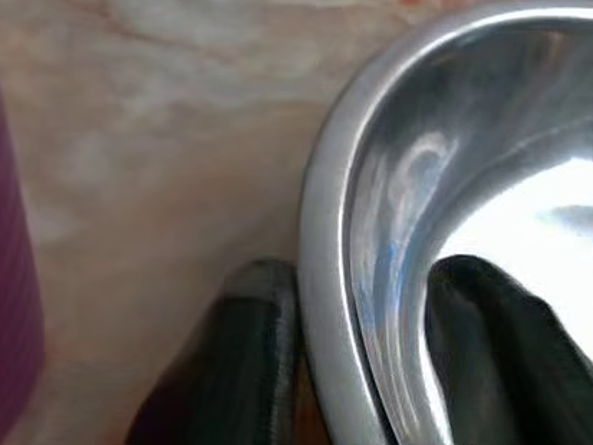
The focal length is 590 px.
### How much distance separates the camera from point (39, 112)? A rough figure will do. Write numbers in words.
One hundred sixty-one millimetres.

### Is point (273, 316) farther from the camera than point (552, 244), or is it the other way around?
Point (552, 244).

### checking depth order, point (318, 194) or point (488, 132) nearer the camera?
Point (318, 194).

